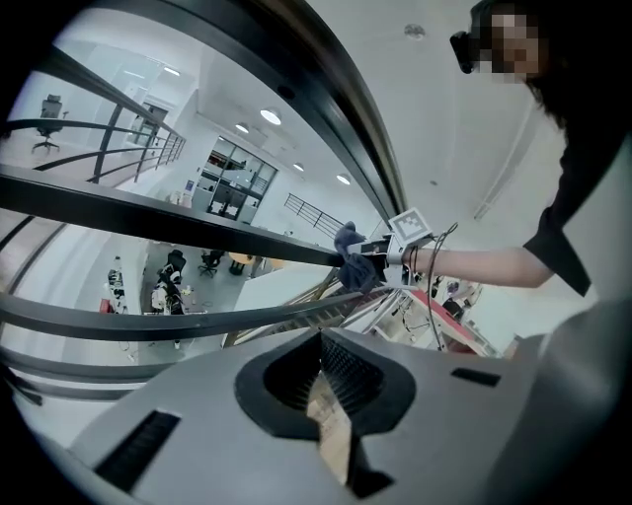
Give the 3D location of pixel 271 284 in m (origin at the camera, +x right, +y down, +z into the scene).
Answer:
(-0.862, 0.578, 2.607)

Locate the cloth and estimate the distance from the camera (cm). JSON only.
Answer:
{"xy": [349, 243], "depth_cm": 36.4}

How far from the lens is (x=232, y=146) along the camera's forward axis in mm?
6075

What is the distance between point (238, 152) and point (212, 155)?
1.34m

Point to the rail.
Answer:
(148,213)

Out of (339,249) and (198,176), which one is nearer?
(339,249)

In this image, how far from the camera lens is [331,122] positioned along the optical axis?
5.82 inches

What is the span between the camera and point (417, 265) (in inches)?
10.88

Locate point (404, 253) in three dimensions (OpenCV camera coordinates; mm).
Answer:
(171, 2, 275)

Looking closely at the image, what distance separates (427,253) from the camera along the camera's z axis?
266mm

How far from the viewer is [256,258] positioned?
5845 millimetres

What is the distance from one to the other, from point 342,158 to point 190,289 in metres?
4.15

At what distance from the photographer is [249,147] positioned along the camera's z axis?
6.20 m

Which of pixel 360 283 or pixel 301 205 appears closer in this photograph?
pixel 360 283

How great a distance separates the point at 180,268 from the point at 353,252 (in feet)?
15.28

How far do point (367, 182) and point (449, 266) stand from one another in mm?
235

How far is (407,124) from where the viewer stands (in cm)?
248.9

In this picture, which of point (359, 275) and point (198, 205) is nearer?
point (359, 275)

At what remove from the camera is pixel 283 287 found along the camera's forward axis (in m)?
2.86
